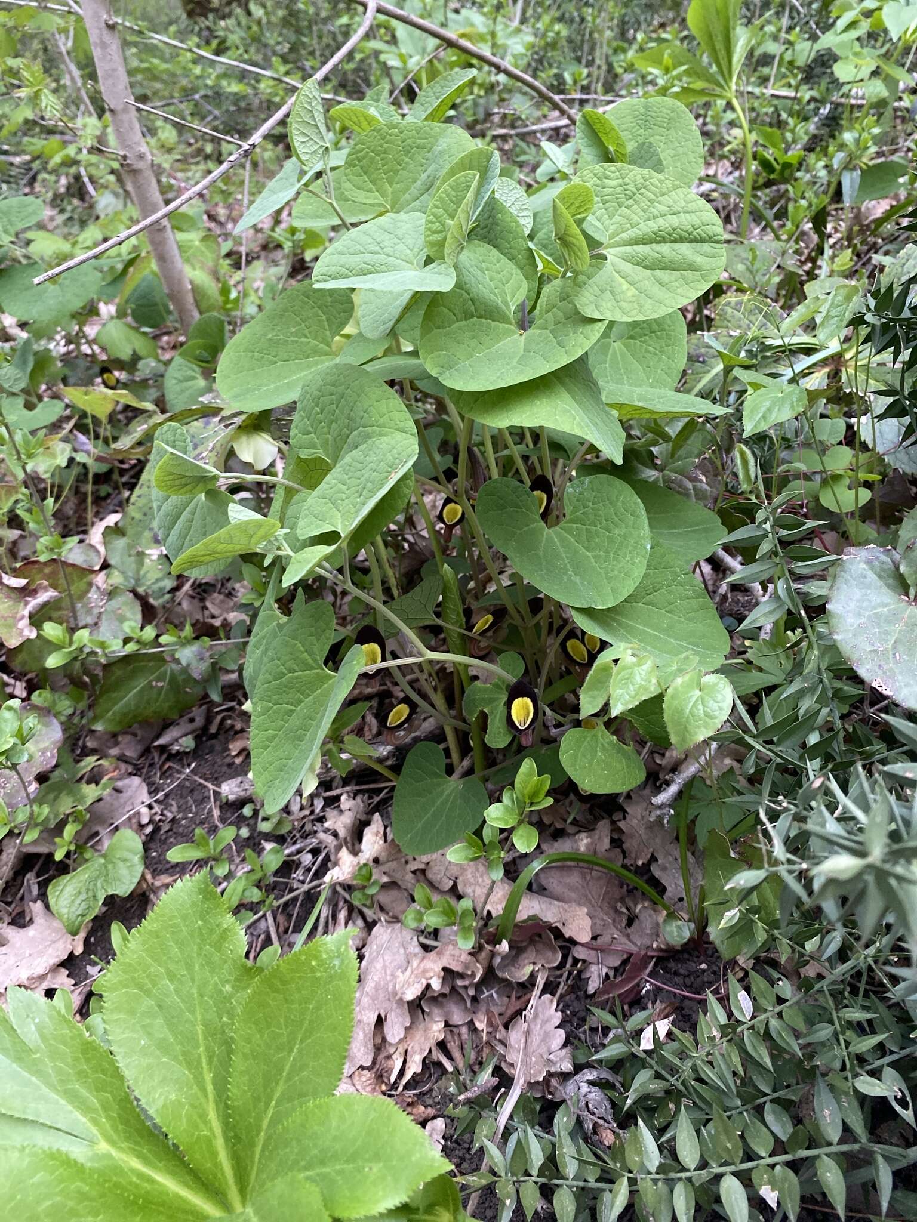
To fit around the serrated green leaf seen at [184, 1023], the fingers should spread 52 millimetres.
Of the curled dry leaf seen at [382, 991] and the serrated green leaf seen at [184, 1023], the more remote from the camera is the curled dry leaf.
